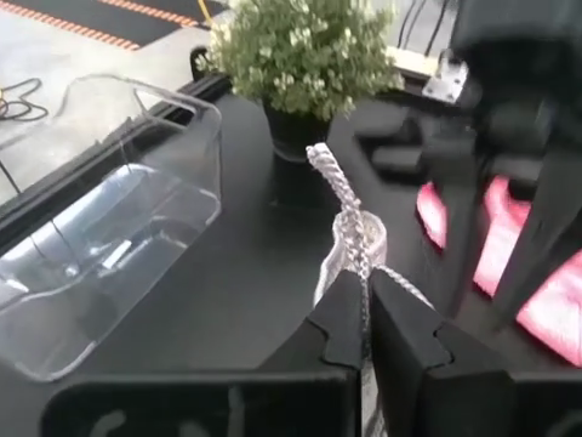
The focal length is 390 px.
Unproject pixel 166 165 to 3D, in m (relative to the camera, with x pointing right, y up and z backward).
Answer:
(-0.144, 0.062, -0.476)

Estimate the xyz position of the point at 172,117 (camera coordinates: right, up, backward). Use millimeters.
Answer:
(-153, 132, -529)

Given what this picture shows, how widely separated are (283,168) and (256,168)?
0.104 ft

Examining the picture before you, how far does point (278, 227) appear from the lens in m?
0.41

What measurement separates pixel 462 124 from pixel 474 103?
0.01m

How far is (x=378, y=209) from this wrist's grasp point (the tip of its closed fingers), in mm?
330

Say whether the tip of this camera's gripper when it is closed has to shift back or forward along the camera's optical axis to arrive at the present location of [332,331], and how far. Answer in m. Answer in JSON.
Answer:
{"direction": "back", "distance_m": 0.039}

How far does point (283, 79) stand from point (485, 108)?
20.8 cm

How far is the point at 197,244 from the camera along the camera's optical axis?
0.39m

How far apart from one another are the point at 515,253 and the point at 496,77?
0.08 metres

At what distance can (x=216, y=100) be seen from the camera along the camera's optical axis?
57.9 cm

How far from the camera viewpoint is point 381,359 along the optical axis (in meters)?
0.08

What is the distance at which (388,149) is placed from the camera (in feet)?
0.80

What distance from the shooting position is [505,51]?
15.9cm

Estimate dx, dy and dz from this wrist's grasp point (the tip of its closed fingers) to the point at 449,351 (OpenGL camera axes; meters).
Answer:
(0.005, -0.001, 0.047)

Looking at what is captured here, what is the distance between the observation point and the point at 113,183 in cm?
45.5

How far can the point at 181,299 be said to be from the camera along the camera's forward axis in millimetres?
351

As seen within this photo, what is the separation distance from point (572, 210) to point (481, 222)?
0.128ft

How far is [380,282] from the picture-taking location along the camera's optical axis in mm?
93

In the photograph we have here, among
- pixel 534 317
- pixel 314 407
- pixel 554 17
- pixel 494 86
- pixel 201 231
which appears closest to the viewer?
pixel 314 407

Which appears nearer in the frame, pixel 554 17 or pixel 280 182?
pixel 554 17

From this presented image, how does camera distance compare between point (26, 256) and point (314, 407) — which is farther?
point (26, 256)

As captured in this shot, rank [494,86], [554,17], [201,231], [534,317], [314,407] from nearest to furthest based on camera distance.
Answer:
[314,407], [554,17], [494,86], [534,317], [201,231]

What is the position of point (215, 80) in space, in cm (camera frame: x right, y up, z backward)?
(-10.8, 19.9, -58.1)

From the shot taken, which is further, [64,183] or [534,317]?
[64,183]

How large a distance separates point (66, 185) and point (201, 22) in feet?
9.10

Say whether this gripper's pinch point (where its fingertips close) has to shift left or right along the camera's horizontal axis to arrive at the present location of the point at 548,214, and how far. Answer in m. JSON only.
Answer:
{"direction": "right", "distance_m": 0.088}
